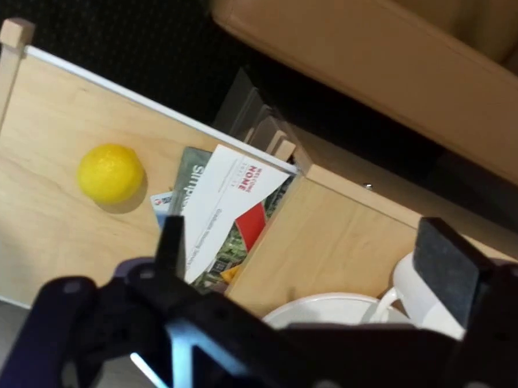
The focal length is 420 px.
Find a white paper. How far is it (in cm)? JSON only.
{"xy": [217, 204], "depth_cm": 53.6}
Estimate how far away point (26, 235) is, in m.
0.549
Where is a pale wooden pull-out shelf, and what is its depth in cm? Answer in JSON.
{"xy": [39, 162], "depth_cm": 51.0}
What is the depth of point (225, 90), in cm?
122.8
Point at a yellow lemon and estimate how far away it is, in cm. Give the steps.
Position in the image: (111, 175)
Opposite edges: (81, 188), (138, 159)
Size in the image = √((138 − 81)² + (188 − 159)²) = 64 px
True size ≈ 7.1 cm
Depth = focal length × true size ÷ size in the image = 420 × 7.1 ÷ 64 = 46.6 cm
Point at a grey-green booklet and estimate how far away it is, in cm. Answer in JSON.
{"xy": [193, 168], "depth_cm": 51.6}
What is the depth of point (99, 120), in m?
0.492
